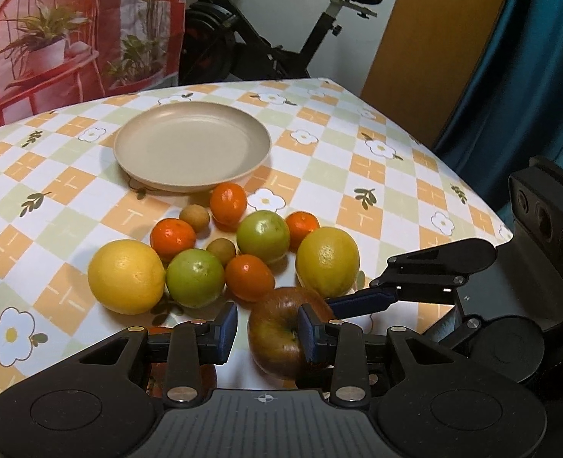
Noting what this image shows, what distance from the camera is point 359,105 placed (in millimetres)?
578

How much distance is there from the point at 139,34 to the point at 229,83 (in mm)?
723

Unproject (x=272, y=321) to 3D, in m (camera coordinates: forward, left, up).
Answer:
(0.164, 0.005, -0.055)

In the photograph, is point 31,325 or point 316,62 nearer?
point 31,325

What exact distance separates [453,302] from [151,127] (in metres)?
0.390

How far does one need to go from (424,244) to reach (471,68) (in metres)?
0.756

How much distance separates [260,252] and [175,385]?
0.176m

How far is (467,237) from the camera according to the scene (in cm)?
35.8

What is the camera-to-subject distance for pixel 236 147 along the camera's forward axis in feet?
1.185

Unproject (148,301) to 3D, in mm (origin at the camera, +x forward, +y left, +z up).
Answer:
(181, 94, -50)

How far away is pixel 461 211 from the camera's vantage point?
0.398 meters

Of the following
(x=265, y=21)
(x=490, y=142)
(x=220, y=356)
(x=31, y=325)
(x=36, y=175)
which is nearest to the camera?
(x=220, y=356)

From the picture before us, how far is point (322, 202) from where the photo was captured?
332mm

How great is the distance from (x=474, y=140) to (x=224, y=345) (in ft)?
3.056

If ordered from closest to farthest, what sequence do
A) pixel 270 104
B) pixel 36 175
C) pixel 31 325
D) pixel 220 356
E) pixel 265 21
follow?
pixel 220 356
pixel 31 325
pixel 36 175
pixel 270 104
pixel 265 21

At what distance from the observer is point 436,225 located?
0.355 meters

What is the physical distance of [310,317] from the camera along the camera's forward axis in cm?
13.0

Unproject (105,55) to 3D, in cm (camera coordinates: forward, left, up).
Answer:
(73.9, 61.5, 63.3)

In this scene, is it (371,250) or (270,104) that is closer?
(371,250)

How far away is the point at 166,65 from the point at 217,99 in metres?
0.930

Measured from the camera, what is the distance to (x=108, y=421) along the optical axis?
1.57 inches

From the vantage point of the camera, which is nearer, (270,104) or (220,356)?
(220,356)

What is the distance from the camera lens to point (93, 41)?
653 millimetres
